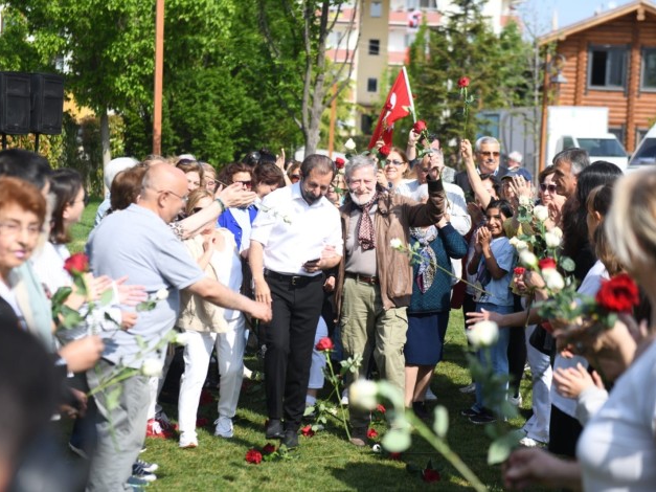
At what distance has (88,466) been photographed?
5.03 metres

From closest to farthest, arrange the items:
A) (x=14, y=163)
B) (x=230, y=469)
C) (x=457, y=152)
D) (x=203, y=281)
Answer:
(x=14, y=163) < (x=203, y=281) < (x=230, y=469) < (x=457, y=152)

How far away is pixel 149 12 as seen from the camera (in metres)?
31.3

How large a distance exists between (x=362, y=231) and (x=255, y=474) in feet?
6.55

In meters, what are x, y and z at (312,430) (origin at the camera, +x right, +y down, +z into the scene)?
(-0.12, 1.47, 8.03)

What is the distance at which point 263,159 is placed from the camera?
10.3 metres

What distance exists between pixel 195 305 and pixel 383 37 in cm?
7336

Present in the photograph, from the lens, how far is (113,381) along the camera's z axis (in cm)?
417

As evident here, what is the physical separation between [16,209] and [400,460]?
14.6 feet

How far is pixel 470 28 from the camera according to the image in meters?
38.5

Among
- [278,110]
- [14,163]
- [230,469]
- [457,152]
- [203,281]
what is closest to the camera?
[14,163]

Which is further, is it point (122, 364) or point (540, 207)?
point (540, 207)

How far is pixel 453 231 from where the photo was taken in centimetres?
829

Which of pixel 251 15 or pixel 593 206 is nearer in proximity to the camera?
pixel 593 206

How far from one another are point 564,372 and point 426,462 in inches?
165

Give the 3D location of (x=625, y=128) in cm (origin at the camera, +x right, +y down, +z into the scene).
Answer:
(1302, -516, 4419)

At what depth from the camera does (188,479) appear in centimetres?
681

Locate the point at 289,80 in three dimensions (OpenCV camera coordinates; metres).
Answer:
(-1.13, -4.83, 29.41)

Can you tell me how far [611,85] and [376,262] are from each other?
128ft

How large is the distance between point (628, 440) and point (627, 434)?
0.01 meters

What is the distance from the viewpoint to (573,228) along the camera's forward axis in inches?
223

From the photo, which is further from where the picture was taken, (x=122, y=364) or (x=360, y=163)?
(x=360, y=163)

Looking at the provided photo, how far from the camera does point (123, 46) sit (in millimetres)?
31357
